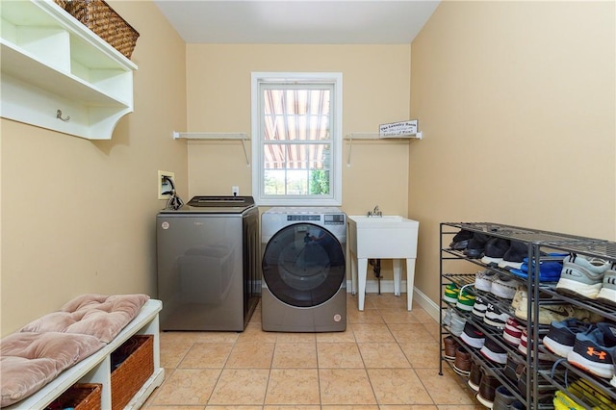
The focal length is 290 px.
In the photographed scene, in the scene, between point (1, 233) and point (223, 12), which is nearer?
point (1, 233)

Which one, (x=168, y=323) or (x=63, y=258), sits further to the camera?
(x=168, y=323)

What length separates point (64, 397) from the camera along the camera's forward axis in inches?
41.9

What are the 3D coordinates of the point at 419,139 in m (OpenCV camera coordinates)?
(1.05, -0.62, 2.70)

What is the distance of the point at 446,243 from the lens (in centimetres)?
210

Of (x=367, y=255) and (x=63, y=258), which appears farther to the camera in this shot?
(x=367, y=255)

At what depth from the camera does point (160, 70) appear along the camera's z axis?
2.31 meters

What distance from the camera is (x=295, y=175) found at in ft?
10.1

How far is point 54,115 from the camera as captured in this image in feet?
4.21

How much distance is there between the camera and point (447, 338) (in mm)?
1601

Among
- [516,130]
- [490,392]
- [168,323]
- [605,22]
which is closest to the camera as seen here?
[605,22]

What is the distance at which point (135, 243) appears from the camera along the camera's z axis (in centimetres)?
194

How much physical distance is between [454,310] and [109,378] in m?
1.57

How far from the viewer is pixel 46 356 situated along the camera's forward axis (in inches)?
36.4

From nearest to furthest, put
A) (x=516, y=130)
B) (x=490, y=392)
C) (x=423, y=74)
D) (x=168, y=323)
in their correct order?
(x=490, y=392) < (x=516, y=130) < (x=168, y=323) < (x=423, y=74)

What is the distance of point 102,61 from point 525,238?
204 cm

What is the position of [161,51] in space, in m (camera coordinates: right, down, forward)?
(-1.20, -1.25, 2.32)

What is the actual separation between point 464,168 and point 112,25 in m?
2.17

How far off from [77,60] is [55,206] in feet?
2.37

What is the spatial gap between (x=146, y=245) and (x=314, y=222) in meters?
1.23

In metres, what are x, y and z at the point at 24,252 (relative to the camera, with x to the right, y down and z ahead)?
(-1.15, 0.19, 1.16)

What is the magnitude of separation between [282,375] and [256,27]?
277 centimetres

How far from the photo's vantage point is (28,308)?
117 centimetres
